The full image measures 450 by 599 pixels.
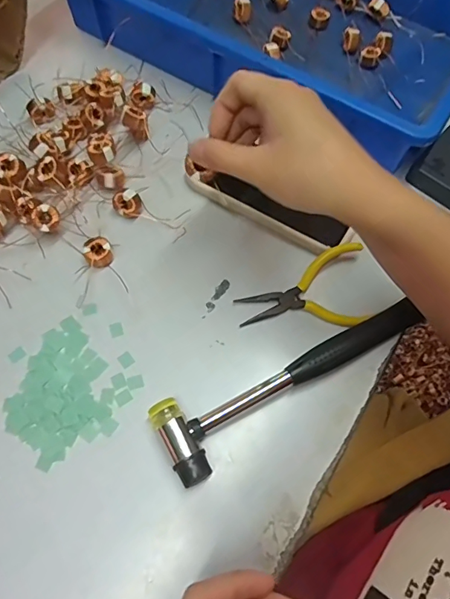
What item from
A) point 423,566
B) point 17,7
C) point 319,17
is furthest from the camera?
point 319,17

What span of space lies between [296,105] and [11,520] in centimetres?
32.3

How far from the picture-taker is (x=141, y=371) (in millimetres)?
357

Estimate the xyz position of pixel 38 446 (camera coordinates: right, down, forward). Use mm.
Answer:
(-133, 106, 328)

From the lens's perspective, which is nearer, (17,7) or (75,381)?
(75,381)

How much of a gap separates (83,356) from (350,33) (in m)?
0.449

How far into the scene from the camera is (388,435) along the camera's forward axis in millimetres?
462

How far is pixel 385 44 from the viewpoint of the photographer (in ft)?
1.656

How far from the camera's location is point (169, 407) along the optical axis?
329 mm

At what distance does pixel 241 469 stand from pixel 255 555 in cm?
5.5

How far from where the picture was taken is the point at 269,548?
30.9 centimetres

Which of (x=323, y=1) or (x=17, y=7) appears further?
(x=323, y=1)

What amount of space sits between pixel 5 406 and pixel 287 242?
266mm

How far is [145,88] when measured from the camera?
44.6 cm

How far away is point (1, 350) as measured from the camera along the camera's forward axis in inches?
14.04

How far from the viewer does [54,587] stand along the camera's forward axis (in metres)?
0.291

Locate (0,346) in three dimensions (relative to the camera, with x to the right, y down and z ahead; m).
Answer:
(-0.176, 0.037, 0.358)

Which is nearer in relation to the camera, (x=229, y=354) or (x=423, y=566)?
(x=423, y=566)

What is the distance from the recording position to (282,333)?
0.374m

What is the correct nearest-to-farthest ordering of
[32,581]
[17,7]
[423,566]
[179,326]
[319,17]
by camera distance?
[423,566] → [32,581] → [179,326] → [17,7] → [319,17]

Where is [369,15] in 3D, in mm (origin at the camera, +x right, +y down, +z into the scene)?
(172, -338, 525)

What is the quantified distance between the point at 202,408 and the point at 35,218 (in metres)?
0.208

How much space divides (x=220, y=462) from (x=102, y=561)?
9.7 cm
